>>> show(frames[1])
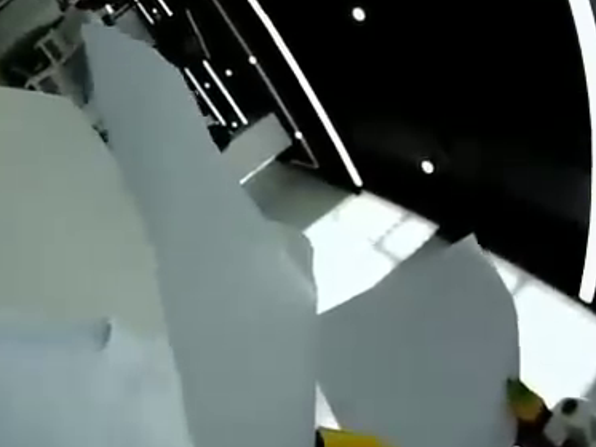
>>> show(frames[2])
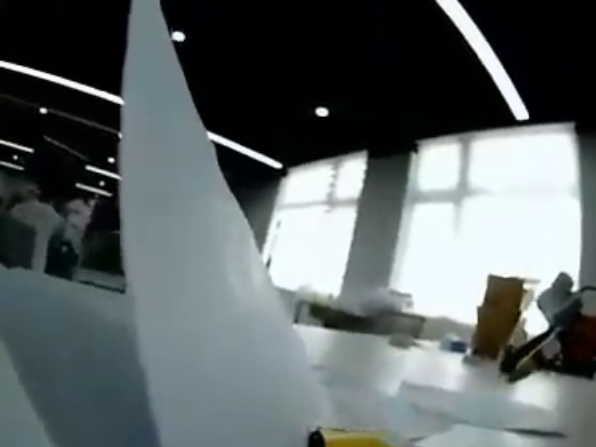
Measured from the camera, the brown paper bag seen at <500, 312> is 1.49 m away.
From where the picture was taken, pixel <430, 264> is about 2.86 m away.
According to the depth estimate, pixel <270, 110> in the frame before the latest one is 5.88 m from the camera.
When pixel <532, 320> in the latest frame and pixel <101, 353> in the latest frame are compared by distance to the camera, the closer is pixel <101, 353> in the latest frame.
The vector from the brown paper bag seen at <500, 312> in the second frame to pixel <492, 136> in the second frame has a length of 1.97 m.
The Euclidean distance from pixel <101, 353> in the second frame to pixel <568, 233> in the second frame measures 2.76 m.
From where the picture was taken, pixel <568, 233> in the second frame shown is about 1.93 m away.
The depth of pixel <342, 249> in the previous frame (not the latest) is 4.25 m.
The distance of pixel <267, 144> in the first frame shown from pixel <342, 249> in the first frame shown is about 2.73 m.
